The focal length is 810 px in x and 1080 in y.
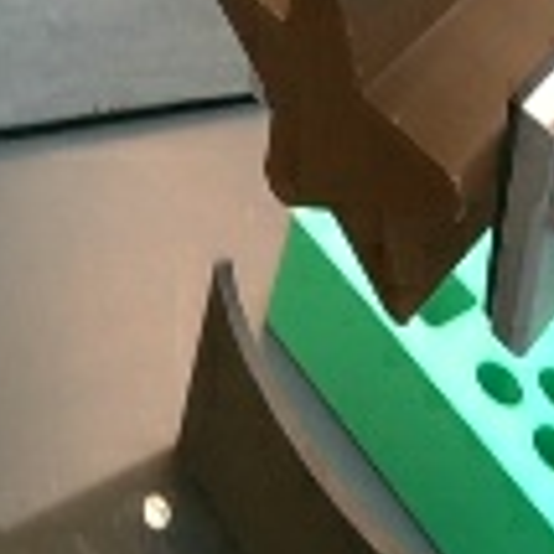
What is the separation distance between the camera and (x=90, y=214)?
1.317 ft

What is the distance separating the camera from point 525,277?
0.13m

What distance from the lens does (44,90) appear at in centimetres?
42.5

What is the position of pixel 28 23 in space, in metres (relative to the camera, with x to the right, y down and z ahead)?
(-0.123, -0.095, 0.424)

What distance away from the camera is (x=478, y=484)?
1.012ft

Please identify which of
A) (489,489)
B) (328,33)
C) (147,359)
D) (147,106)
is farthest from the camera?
(147,106)

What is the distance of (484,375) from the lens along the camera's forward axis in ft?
1.12

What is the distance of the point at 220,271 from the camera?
283 mm

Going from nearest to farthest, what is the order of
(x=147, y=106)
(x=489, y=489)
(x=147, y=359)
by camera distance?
1. (x=489, y=489)
2. (x=147, y=359)
3. (x=147, y=106)

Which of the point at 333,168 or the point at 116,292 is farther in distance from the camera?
the point at 116,292

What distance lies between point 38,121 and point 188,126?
87 mm

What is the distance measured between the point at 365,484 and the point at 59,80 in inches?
8.76

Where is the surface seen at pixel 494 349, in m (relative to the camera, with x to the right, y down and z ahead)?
(0.094, 0.023, 0.340)

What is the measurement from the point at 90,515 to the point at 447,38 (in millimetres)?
200

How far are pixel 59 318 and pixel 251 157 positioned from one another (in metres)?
0.16

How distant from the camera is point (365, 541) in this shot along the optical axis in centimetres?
24.7

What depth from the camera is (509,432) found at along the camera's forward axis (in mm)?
311

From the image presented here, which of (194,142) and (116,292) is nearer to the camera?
(116,292)

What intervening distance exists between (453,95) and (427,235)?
20 millimetres

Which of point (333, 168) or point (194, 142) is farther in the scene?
point (194, 142)

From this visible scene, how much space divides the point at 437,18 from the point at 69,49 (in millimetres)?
327

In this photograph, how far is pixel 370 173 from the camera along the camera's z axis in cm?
14.4

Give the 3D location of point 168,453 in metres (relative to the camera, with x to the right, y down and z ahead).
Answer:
(-0.041, 0.051, 0.316)
